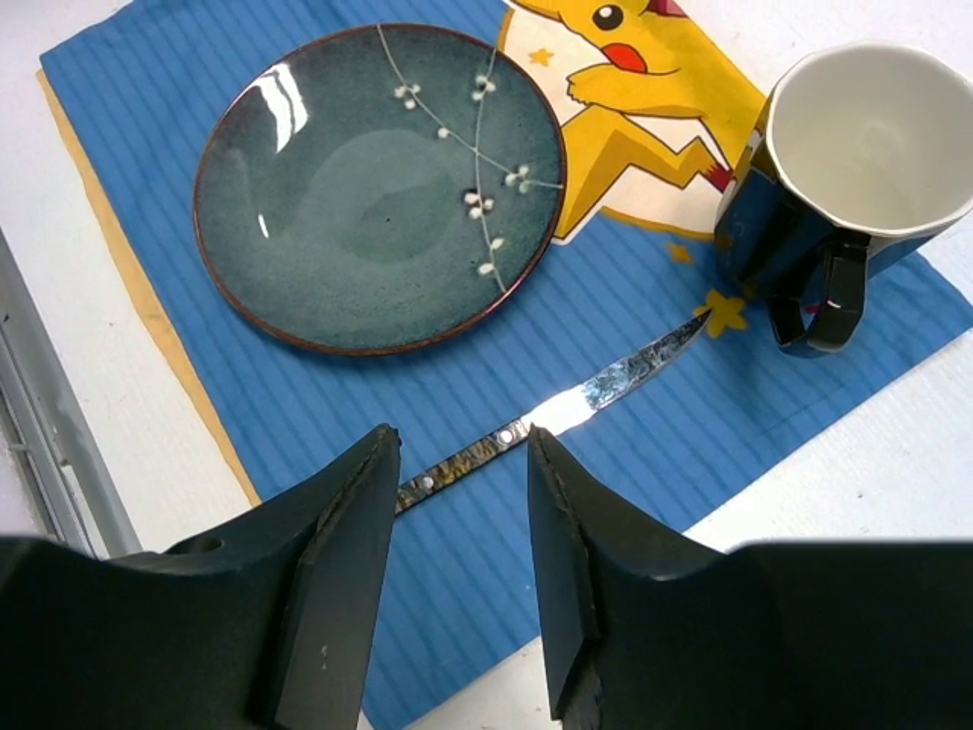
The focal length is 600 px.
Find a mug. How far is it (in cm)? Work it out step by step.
Position in the image: (853, 174)
Endpoints: (763, 109), (912, 250)
Apparent size = √((912 − 763)² + (250 − 109)²) = 205 px
Physical size ≈ 7.9 cm
Distance from the camera = focal length × physical size ÷ apparent size = 600 × 7.9 ÷ 205 = 23.1 cm
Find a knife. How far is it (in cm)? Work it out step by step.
Position in the image: (575, 403)
Endpoints: (546, 400), (564, 431)
Apparent size = √((564 − 546)² + (431 − 400)²) = 36 px
Physical size ≈ 1.9 cm
Distance from the camera = focal length × physical size ÷ apparent size = 600 × 1.9 ÷ 36 = 31.7 cm
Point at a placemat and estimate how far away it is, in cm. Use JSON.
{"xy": [143, 82], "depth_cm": 39.5}
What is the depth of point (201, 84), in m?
0.39
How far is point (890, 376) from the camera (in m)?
0.30
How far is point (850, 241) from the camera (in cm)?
22.1
